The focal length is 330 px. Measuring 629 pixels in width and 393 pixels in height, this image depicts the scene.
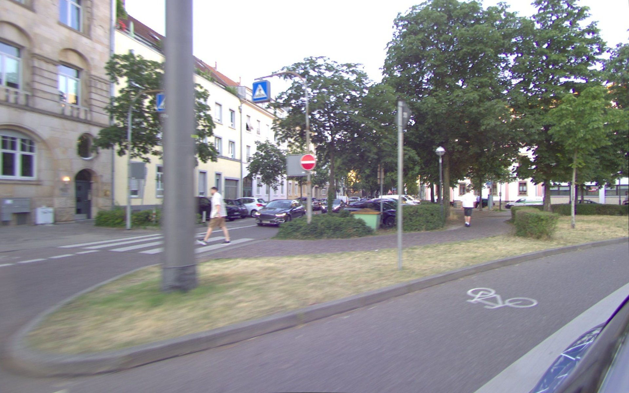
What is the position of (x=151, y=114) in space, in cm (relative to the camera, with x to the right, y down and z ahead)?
(-802, -378, 1637)

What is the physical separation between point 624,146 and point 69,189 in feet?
108

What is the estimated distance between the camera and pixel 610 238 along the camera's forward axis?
9795mm

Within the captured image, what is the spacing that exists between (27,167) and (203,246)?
49.9 feet

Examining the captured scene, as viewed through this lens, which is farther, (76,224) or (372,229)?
(76,224)

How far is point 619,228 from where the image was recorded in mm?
12673

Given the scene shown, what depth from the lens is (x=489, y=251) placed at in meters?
7.72

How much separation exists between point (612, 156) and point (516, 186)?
32.2m

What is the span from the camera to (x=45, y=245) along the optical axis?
10.1 m

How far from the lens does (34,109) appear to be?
1607 centimetres

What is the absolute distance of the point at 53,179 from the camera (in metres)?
17.1

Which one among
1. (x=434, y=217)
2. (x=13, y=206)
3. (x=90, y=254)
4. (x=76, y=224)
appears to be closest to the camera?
(x=90, y=254)

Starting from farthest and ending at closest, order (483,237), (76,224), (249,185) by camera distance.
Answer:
1. (249,185)
2. (76,224)
3. (483,237)

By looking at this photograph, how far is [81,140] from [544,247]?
24537 millimetres

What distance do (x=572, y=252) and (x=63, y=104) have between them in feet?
74.7

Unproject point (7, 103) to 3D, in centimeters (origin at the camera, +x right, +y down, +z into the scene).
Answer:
(-1394, -394, 1498)

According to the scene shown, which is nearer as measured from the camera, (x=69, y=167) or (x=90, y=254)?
(x=90, y=254)

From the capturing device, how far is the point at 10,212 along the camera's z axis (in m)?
15.1

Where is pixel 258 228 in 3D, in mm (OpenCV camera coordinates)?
(-2519, 1702, 15921)

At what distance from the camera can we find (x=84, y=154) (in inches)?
818

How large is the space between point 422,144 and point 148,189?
61.7 feet

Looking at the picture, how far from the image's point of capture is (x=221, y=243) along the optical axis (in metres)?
10.8

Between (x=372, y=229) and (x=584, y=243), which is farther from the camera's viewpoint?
(x=372, y=229)
